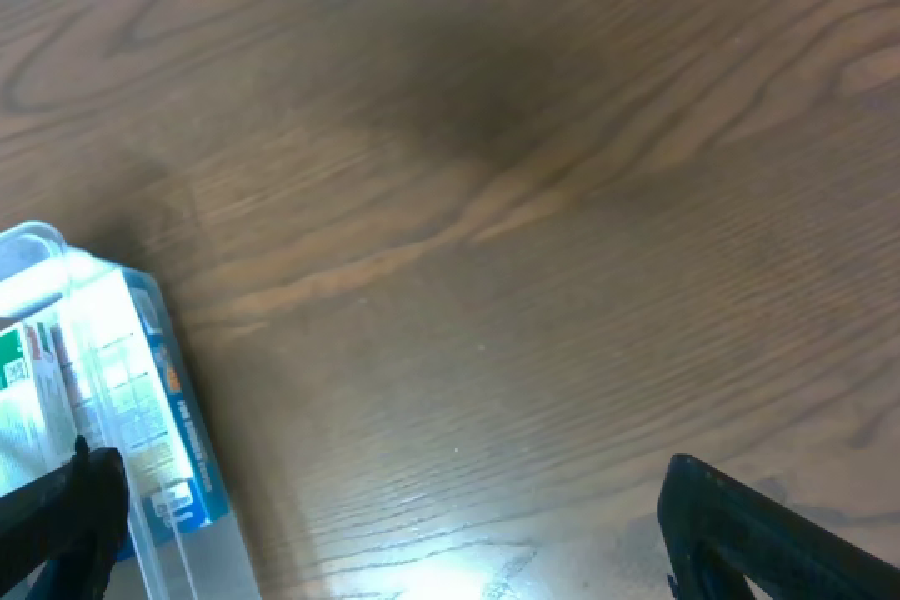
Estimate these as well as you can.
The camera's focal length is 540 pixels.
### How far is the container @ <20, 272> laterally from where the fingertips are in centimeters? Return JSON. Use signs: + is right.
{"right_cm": -21.0}

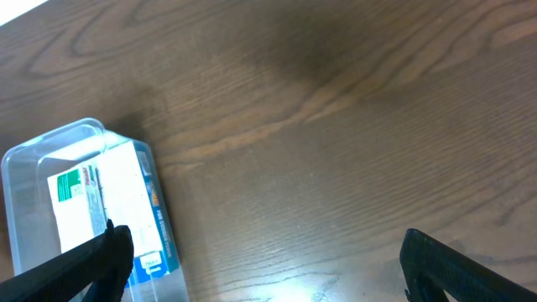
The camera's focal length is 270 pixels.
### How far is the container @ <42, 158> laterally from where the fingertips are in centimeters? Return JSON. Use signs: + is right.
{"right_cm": -26.6}

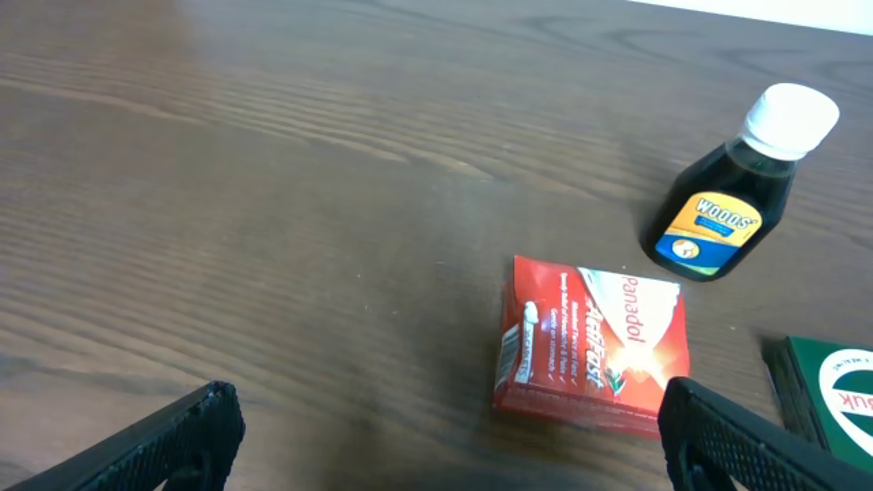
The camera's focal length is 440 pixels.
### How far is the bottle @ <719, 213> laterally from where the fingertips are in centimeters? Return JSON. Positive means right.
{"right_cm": 14.2}

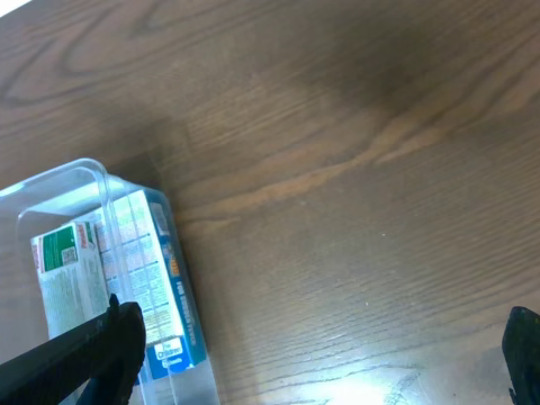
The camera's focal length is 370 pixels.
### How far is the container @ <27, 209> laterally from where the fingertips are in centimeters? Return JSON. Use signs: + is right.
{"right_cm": -26.3}

